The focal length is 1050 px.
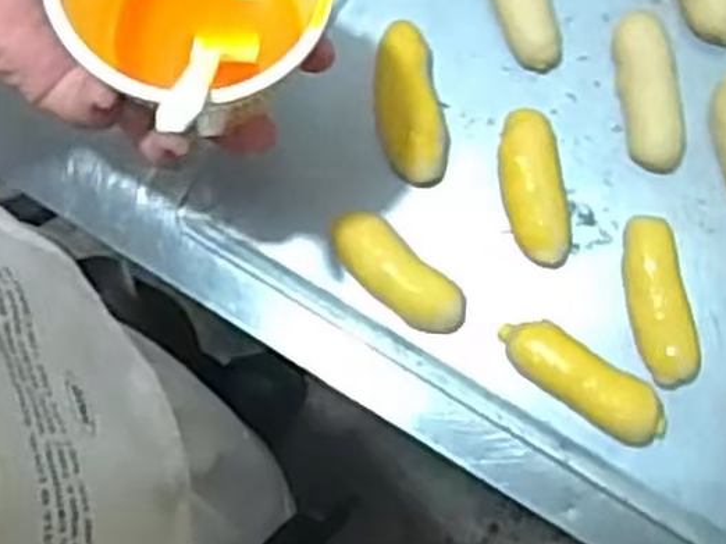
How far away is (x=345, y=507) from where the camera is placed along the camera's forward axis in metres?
1.249

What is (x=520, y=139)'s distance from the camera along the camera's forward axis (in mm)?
494

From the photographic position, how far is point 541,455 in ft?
1.608

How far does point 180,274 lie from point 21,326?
0.685 ft

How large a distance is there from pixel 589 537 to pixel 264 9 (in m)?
0.279

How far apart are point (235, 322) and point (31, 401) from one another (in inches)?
8.44

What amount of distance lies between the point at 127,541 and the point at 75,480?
0.035 m

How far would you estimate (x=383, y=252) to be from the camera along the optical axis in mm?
487

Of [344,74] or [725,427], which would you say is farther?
[344,74]

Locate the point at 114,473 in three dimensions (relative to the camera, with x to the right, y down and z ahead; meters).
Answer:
(-0.076, 0.062, 0.339)

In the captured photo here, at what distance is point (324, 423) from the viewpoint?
4.116 ft

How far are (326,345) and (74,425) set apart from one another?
0.638 ft

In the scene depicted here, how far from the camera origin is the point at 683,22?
50.9 cm

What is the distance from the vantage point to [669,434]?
1.578 ft

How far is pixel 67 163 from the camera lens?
0.534 m

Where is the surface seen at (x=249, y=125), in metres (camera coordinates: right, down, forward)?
(-0.043, -0.057, 0.409)

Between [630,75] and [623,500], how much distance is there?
0.657 ft

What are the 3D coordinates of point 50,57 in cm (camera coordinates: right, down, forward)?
(-11.5, -8.0, 40.0)

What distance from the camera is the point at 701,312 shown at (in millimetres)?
487
